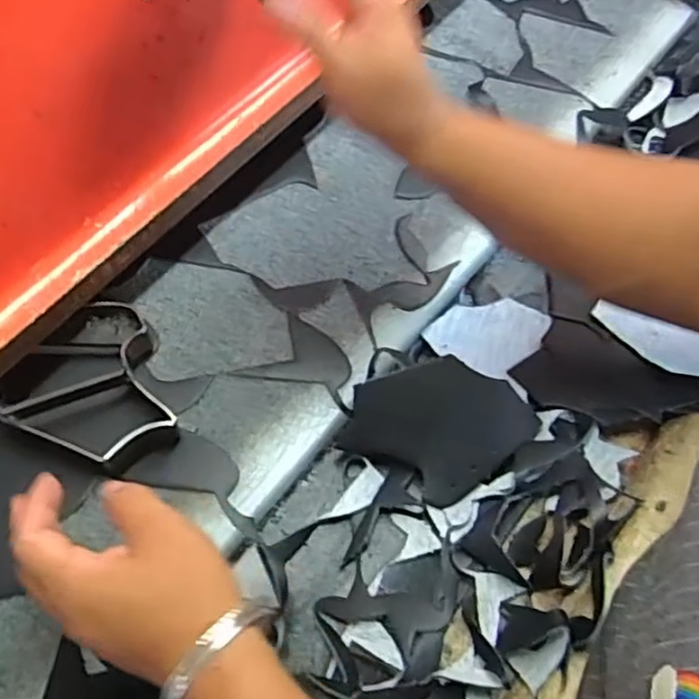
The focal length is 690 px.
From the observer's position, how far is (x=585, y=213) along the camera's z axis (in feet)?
1.373

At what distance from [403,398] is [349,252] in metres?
0.139

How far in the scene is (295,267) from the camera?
21.14 inches

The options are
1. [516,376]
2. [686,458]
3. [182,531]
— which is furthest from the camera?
[516,376]

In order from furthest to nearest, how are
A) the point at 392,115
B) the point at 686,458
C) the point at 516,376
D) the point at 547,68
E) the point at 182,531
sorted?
the point at 547,68 → the point at 516,376 → the point at 686,458 → the point at 392,115 → the point at 182,531

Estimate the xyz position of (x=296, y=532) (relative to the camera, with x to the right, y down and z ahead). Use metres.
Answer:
(-0.036, 0.126, 0.471)

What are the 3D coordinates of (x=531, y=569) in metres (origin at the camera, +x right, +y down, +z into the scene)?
(0.120, 0.145, 0.450)

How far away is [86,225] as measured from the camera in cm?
45.4

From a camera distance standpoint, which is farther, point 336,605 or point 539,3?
point 539,3

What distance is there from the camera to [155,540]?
0.327 m

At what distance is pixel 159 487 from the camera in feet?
1.487

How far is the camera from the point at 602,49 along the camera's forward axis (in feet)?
2.213

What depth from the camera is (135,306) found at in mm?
515

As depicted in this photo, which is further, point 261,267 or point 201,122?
point 261,267

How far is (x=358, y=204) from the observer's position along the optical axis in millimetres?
570

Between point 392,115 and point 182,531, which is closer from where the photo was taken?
point 182,531

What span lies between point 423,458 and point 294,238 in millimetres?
205

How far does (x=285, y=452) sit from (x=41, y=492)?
0.527ft

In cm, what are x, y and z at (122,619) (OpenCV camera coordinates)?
(-10.3, 12.2, 30.9)

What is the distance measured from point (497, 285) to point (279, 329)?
0.628 ft

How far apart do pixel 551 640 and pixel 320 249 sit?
0.324 meters

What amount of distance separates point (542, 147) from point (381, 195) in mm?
186

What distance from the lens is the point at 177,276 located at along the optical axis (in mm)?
530
